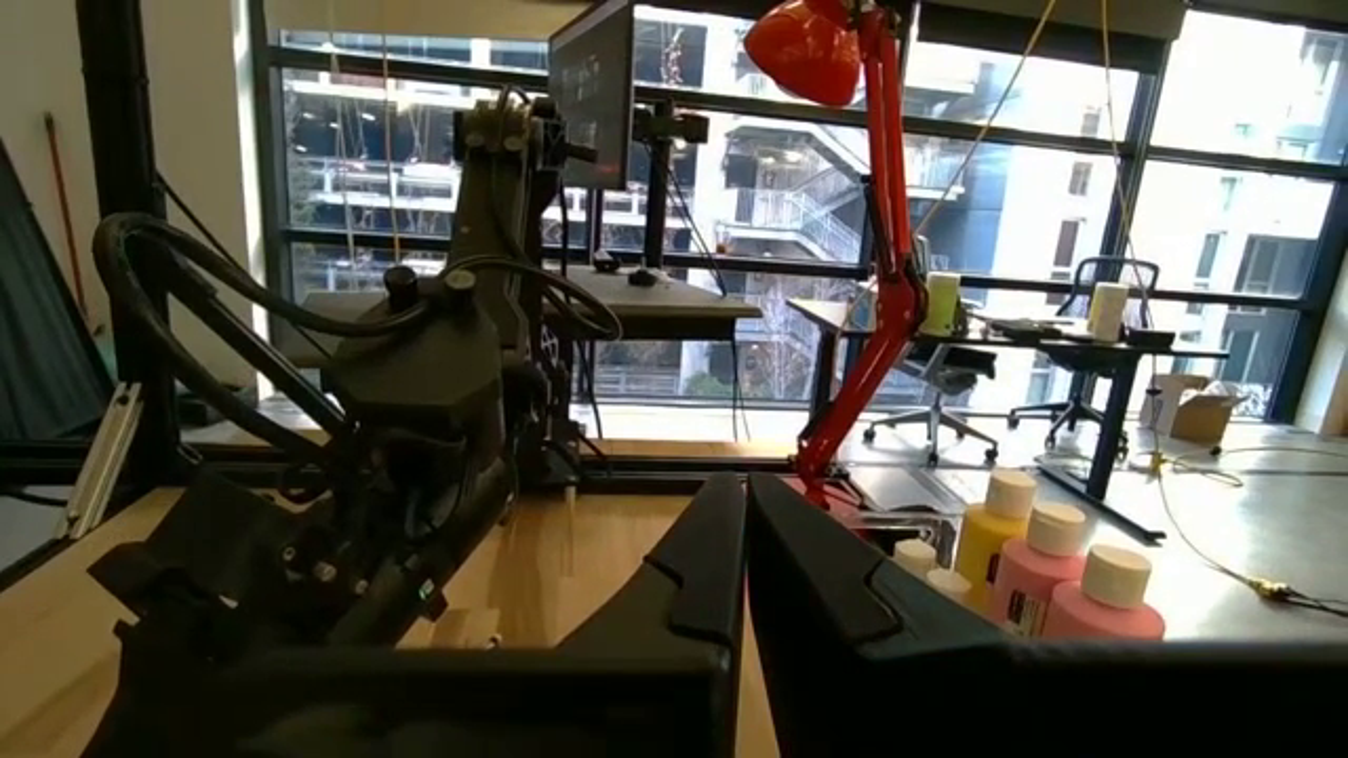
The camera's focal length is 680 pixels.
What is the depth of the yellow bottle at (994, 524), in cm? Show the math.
Physical size: about 7.5 cm
Edges: (967, 577), (1022, 473)
Size in pixels = sqrt((1022 - 967)^2 + (577 - 473)^2) = 118 px
Distance = focal length * physical size / size in pixels = 680 * 7.5 / 118 = 43.2 cm
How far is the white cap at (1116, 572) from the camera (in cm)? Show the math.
Physical size: about 2.7 cm
Edges: (1108, 605), (1122, 550)
Size in pixels = sqrt((1122 - 1108)^2 + (605 - 550)^2) = 57 px
Distance = focal length * physical size / size in pixels = 680 * 2.7 / 57 = 32.2 cm
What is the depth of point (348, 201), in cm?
338.7
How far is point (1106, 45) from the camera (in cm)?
341.8
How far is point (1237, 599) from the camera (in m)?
2.290
